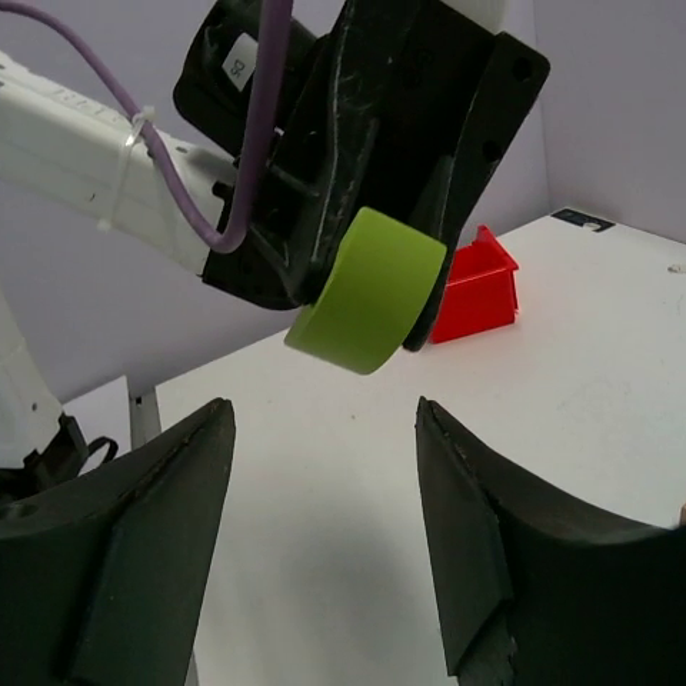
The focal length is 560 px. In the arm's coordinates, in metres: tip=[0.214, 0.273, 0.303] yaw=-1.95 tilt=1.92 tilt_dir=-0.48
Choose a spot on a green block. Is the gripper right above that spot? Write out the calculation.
Green block: at (369, 286)
Where the gripper would land: below the image
Gap right in the image: about 0.019 m
Gap up in the image: about 0.006 m
Image right, in the arm's axes = (cos(yaw), sin(yaw)) = (cos(-1.95), sin(-1.95)) = (-0.370, -0.929)
Image up, in the arm's axes = (-sin(yaw), cos(yaw)) = (0.929, -0.370)
Move = gap right * image right + gap up * image up = 0.019 * (-0.370, -0.929) + 0.006 * (0.929, -0.370) = (-0.001, -0.020) m
Goal = tip + move = (0.214, 0.273) + (-0.001, -0.020) = (0.213, 0.253) m
Distance to move = sqrt((-0.001)^2 + (-0.020)^2) = 0.02002 m
Lined up (within 0.02 m)? 0.02002 >= 0.02, so no
